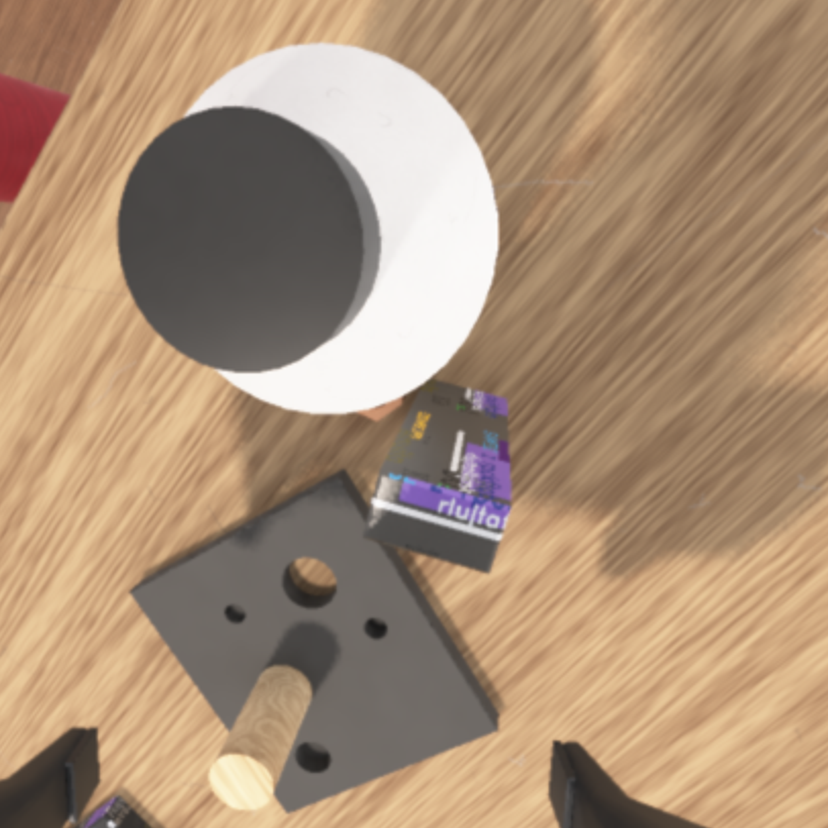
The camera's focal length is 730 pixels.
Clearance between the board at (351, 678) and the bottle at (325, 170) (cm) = 4.2
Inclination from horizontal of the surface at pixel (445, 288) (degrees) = 57
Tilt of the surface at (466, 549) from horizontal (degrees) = 0
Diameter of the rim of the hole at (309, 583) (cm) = 1.8
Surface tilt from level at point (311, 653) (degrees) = 0
